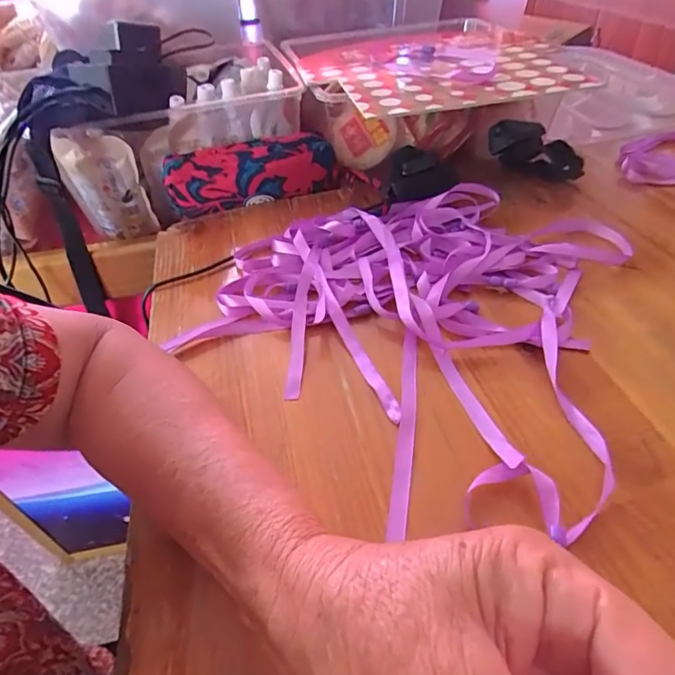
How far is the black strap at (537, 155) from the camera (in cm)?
51.2
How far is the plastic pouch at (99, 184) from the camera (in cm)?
54.1
